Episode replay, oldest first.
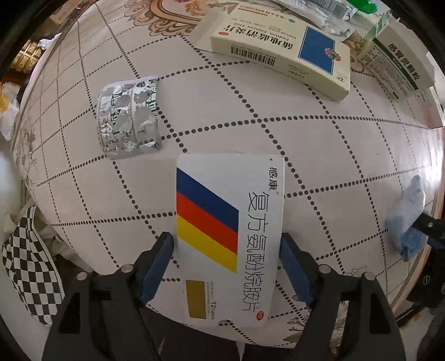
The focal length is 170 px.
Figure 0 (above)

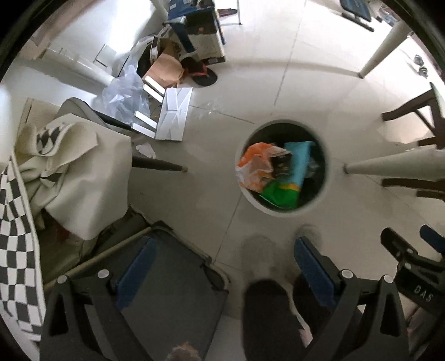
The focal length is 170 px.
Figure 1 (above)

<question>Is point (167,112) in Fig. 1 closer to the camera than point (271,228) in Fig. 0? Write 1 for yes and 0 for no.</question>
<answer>0</answer>
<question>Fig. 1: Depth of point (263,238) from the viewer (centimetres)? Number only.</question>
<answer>56</answer>
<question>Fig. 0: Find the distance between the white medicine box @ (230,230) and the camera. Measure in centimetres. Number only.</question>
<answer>11</answer>
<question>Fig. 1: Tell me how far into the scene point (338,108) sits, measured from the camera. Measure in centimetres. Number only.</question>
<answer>49</answer>
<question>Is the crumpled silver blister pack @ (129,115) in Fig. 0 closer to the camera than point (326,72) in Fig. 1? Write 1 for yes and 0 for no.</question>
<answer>1</answer>
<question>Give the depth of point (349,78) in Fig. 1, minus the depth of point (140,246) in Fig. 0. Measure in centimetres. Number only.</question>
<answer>33</answer>
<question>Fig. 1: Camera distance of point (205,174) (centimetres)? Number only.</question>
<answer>59</answer>
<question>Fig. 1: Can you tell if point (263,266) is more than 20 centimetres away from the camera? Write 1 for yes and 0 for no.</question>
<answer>1</answer>
